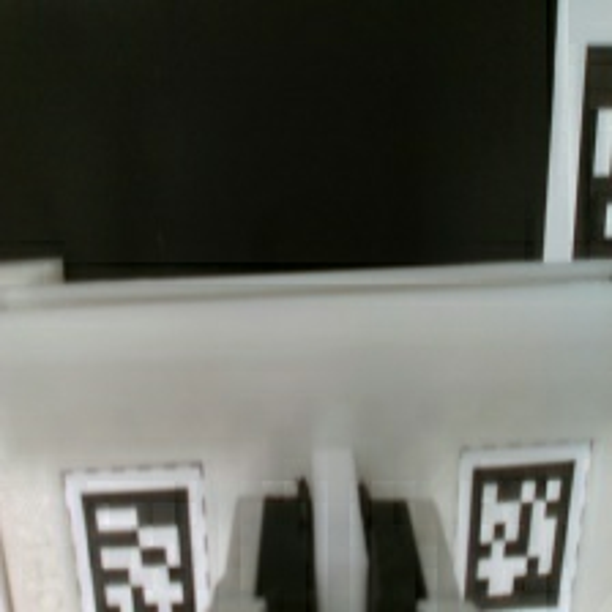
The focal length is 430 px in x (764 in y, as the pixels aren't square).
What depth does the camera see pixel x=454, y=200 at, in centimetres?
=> 14.7
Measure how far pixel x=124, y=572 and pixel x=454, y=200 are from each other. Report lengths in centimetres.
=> 12.1
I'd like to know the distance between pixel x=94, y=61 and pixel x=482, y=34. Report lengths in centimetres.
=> 12.1
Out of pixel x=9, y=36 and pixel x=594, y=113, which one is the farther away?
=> pixel x=594, y=113
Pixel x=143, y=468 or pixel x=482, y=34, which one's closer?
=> pixel x=143, y=468
